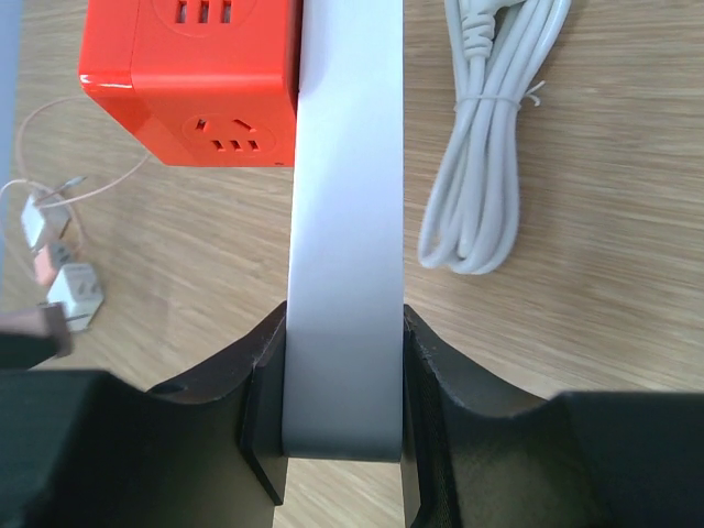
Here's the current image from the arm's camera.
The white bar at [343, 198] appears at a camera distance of 0.121 m.
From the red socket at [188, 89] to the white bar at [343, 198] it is 0.053 m.
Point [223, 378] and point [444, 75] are 0.217 m apart.
